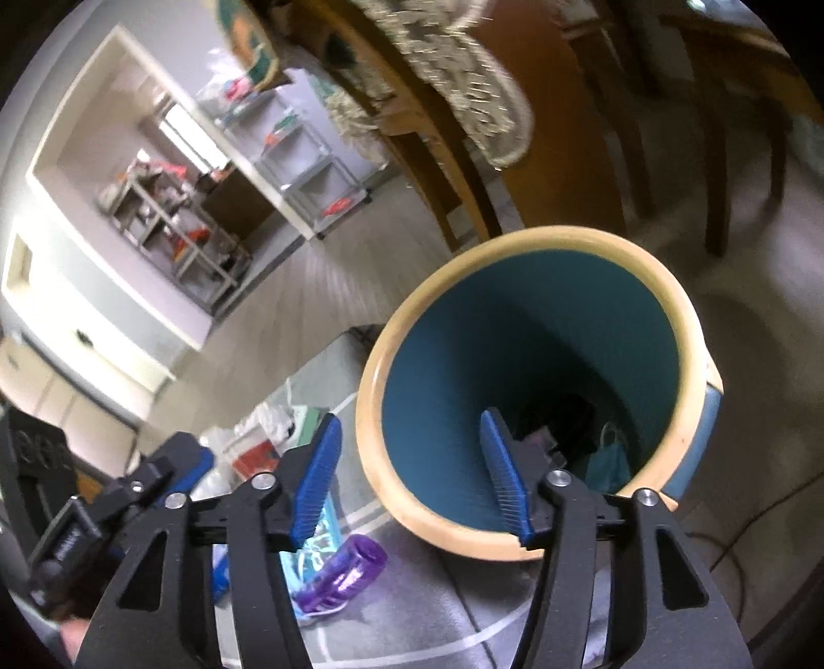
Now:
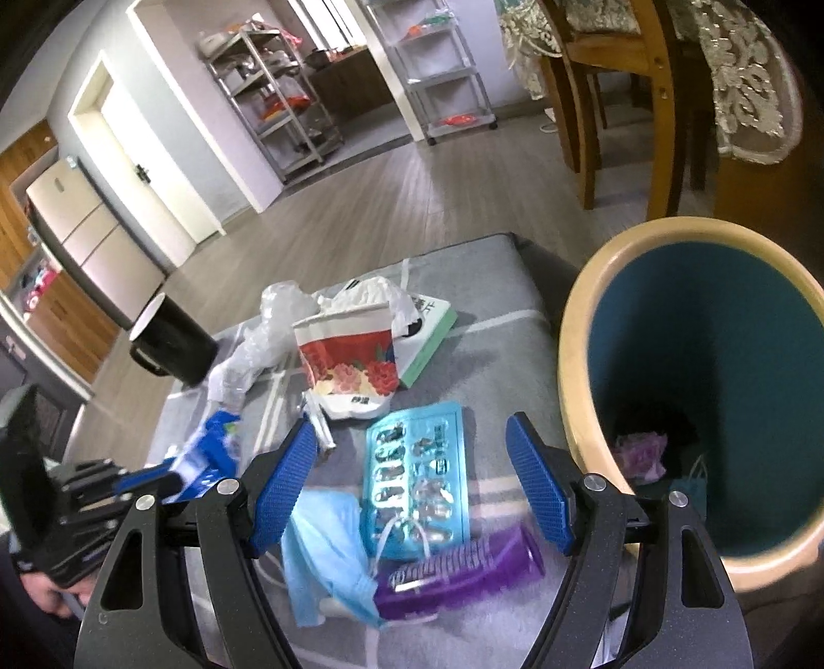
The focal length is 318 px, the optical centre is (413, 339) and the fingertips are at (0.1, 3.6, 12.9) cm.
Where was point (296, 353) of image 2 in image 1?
[234, 470]
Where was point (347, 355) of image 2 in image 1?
[254, 462]
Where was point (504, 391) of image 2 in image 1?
[351, 455]
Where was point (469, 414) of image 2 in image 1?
[334, 477]
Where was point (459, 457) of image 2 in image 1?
[330, 506]
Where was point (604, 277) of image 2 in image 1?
[388, 350]
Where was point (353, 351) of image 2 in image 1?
[256, 458]
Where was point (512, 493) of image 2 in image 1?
[369, 517]
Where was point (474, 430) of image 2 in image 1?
[337, 487]
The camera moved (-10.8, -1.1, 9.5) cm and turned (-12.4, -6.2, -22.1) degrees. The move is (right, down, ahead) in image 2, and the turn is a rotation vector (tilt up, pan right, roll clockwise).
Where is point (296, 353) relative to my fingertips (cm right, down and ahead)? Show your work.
Match in image 1: (234, 470)
Lens distortion: too large to triangulate
Depth by eye ≈ 30.3 cm
Right of the camera ≈ -11.7 cm
Down from the camera ≈ 1.3 cm
Offset = (right, down, depth) − fingertips = (-11.7, 1.3, 30.3) − (0.1, 3.6, 12.9) = (-11.8, -2.3, 17.4) cm
Between the fingers? no
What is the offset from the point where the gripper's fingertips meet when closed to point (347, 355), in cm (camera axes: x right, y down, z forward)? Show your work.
Match in image 1: (254, 462)
Lens distortion: too large to triangulate
Depth by eye ≈ 21.2 cm
Right of the camera = (x − centre x) × depth / focal length = (347 − 413) × 21.2 / 318 = -4.4 cm
Down from the camera = (y − centre y) × depth / focal length = (355 − 339) × 21.2 / 318 = 1.1 cm
Offset = (right, down, depth) − fingertips = (-4.4, 1.1, 21.2) − (0.1, 3.6, 12.9) = (-4.5, -2.5, 8.3) cm
Between the fingers? no
